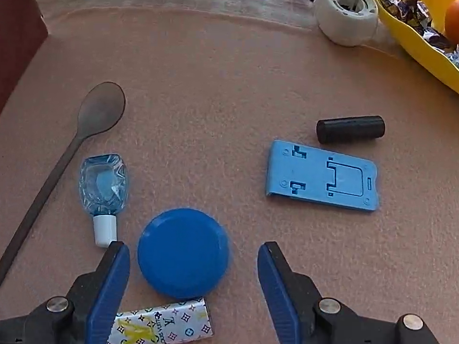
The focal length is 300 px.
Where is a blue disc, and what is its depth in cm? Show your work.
Pixel: (181, 246)
Edge pixels: (142, 233), (223, 273)
Size in pixels = sqrt((223 - 142)**2 + (273 - 233)**2) = 90 px
Actual size ~ 4.9 cm
Distance = focal length * actual size / size in pixels = 300 * 4.9 / 90 = 16.3 cm
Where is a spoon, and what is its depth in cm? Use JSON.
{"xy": [102, 108], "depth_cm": 21.0}
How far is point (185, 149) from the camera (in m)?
0.193
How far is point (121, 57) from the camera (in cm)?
23.3
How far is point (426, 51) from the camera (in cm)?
17.3
